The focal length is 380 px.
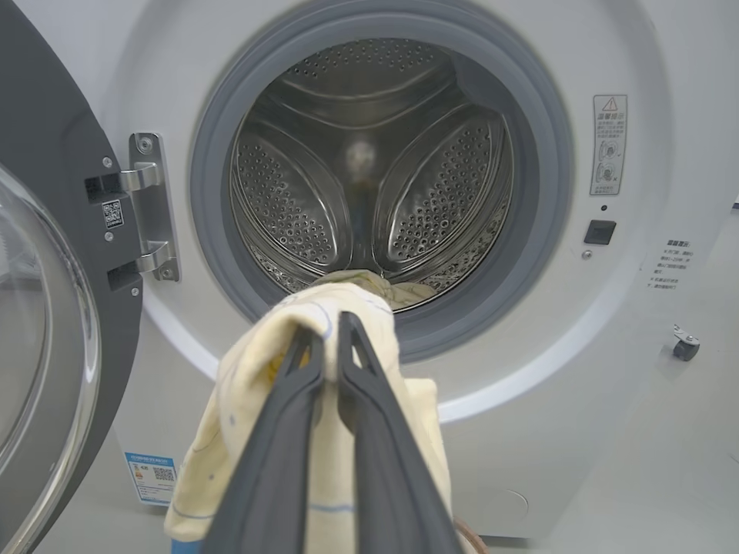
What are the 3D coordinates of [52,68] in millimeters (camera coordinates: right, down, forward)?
(-181, -121, 189)

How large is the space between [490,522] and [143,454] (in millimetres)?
469

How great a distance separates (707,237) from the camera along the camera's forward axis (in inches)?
13.45

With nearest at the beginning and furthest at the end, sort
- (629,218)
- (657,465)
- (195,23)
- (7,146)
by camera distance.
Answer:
1. (7,146)
2. (195,23)
3. (629,218)
4. (657,465)

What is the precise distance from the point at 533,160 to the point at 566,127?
0.109ft

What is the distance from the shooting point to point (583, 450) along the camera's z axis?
466 millimetres

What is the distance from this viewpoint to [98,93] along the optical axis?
24.4cm

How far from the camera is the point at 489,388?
16.82 inches

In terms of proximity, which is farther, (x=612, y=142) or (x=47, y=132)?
(x=612, y=142)

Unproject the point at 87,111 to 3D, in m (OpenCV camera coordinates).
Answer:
(-0.179, -0.106, 0.216)

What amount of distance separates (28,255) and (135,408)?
0.844ft

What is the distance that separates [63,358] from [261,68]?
0.827 feet

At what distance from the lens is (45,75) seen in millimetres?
186

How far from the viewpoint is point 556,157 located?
1.046 ft

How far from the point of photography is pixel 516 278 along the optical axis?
0.37m

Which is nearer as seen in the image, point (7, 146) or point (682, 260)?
point (7, 146)

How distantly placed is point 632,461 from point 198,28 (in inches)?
35.23

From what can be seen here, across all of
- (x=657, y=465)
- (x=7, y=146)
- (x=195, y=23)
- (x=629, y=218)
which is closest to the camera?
(x=7, y=146)

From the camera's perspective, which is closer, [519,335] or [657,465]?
[519,335]

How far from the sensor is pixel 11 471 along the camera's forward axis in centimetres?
22.9

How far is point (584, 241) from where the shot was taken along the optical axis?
35.9cm

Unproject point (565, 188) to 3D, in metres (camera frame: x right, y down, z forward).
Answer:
(0.165, -0.075, 0.332)

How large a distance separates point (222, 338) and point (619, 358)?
1.316 feet
